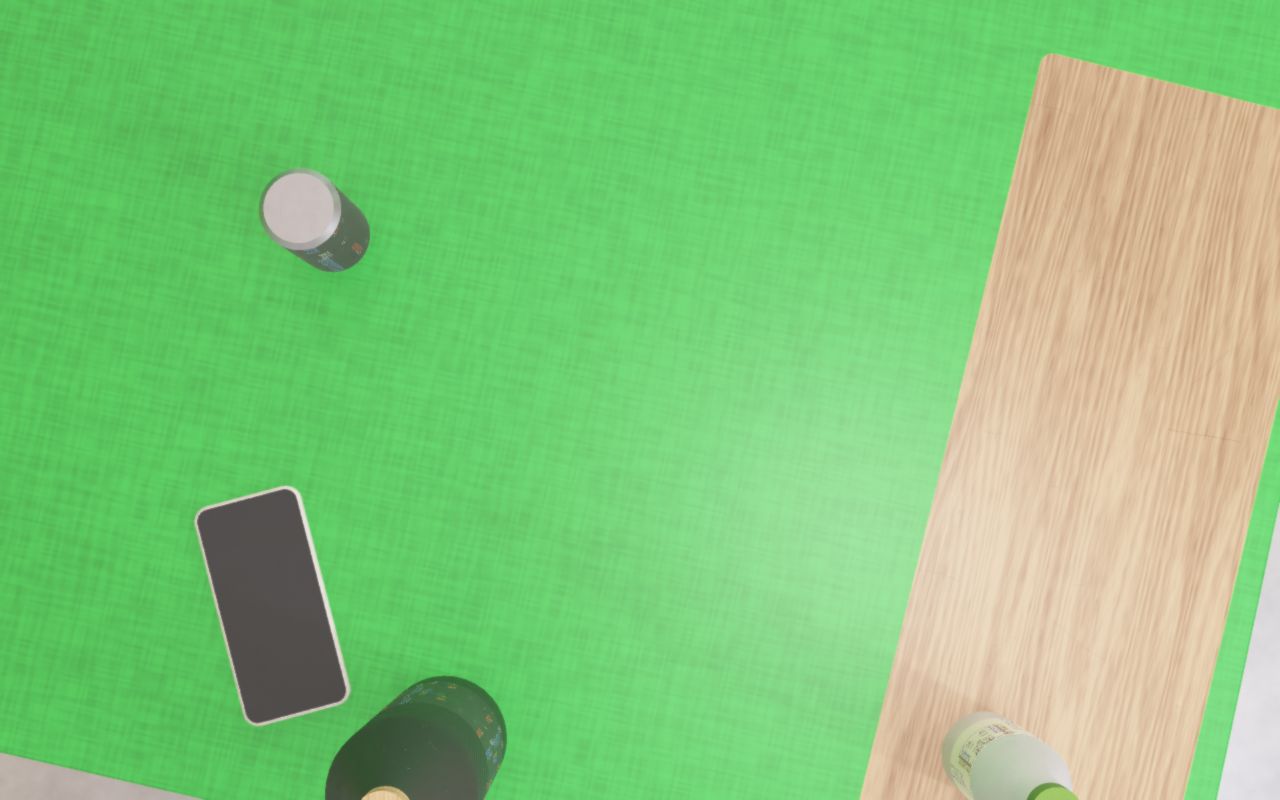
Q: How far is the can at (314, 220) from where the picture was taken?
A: 3.9 ft
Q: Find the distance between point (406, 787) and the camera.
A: 3.3 ft
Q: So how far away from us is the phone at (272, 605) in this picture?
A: 4.2 ft
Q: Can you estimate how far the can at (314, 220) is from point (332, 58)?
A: 0.6 ft
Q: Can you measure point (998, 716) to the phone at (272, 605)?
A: 1.7 ft
